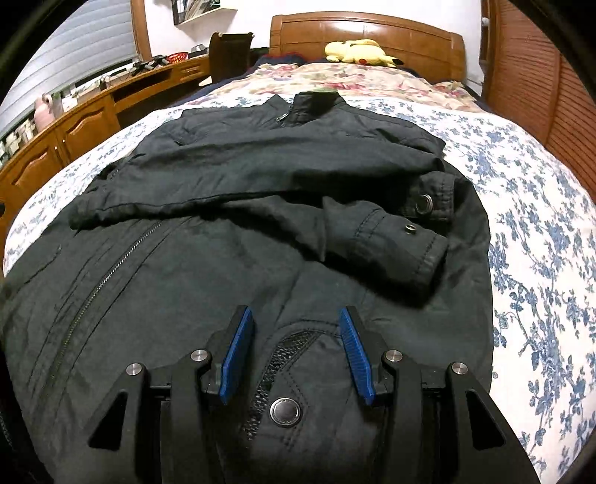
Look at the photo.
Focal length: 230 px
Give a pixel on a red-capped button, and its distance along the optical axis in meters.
I can't answer that: there isn't a red-capped button in the photo.
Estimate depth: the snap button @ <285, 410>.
I'd say 0.080 m.
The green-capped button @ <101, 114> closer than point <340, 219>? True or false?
The camera can't see the green-capped button from here.
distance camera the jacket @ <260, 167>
About 0.176 m from the camera.
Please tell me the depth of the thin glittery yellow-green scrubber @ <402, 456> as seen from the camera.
I can't see the thin glittery yellow-green scrubber here.
